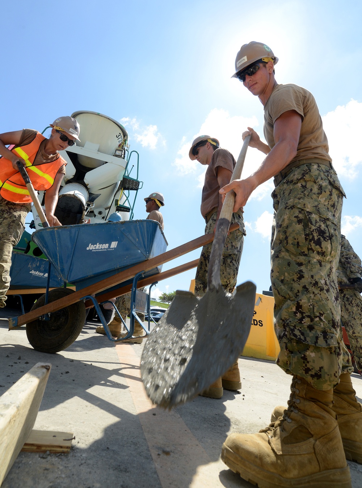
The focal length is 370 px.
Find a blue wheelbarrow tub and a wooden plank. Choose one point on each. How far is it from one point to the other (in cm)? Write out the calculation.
Blue wheelbarrow tub: pixel (99, 248), depth ~ 219.5 cm
Wooden plank: pixel (114, 280), depth ~ 204.6 cm
Offset in the image plane ~ 21.1 cm
Depth offset = 219.5 - 204.6 = 14.9 cm
Straight-line distance = sqrt(offset in the image plane**2 + depth offset**2) = sqrt(21.1**2 + 14.9**2) = 25.8 cm
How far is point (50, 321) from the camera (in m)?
2.19
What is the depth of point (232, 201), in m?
1.28
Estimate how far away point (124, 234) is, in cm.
215.9
